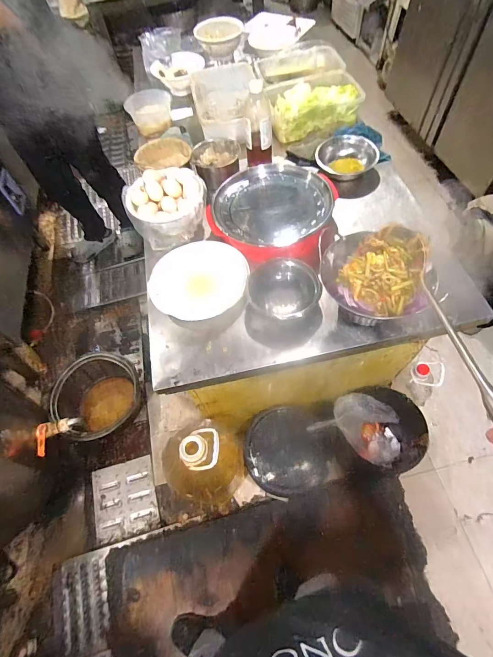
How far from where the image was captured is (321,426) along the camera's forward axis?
120.6 centimetres

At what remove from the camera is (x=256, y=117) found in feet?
3.309

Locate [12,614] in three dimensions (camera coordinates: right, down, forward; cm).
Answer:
(-85.0, 103.6, 124.3)

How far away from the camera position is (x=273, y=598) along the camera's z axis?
121.9 centimetres

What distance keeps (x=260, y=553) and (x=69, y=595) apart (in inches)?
28.15

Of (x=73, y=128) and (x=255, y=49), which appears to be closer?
(x=255, y=49)

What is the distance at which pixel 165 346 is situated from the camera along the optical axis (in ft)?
2.737

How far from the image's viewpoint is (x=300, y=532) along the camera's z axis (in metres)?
1.264

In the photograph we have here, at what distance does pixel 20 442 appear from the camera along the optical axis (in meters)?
1.238

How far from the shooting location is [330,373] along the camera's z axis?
1.099 m

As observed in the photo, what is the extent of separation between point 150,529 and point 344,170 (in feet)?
4.908

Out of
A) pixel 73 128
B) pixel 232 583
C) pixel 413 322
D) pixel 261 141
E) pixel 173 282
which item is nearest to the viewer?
pixel 413 322

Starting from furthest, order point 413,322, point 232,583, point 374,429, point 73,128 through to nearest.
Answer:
point 73,128 > point 374,429 > point 232,583 > point 413,322

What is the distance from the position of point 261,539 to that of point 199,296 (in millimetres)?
999

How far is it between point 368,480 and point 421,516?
22.3 cm

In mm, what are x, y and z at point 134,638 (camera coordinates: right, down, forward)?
(-382, 1064, 1174)

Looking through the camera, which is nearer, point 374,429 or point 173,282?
point 173,282

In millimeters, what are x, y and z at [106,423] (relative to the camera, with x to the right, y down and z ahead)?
(-649, 441, 1590)

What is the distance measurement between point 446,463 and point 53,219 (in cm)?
262.0

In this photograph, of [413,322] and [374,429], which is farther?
[374,429]

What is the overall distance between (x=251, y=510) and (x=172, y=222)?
3.656 ft

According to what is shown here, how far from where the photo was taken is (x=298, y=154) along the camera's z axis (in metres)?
1.144

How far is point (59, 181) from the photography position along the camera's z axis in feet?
6.271
